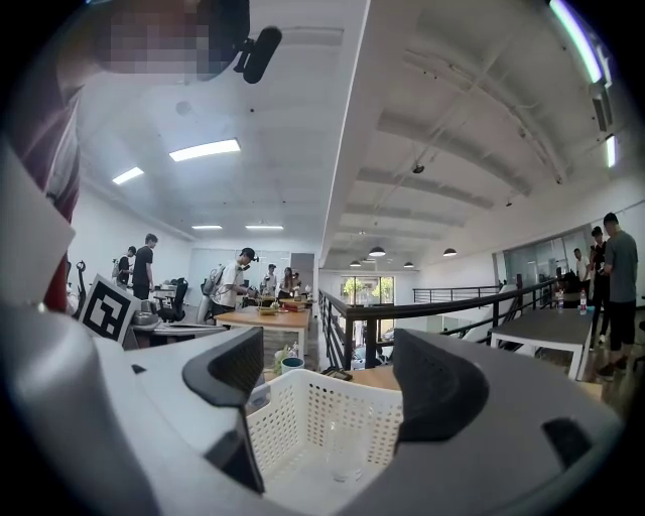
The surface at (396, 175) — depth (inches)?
123.9 inches
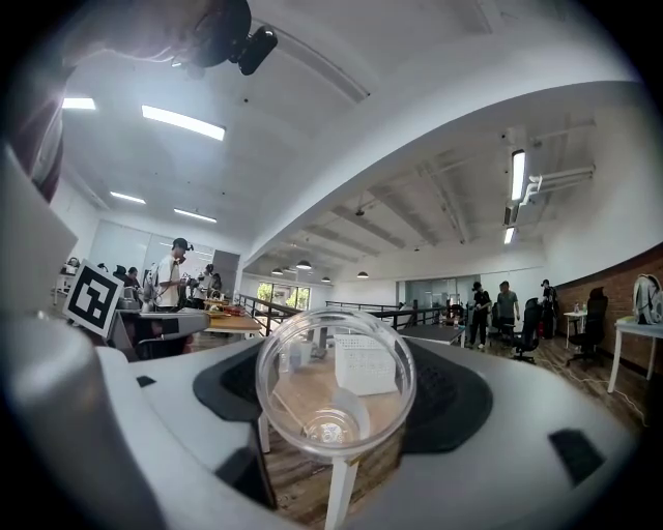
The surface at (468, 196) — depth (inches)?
107.5 inches
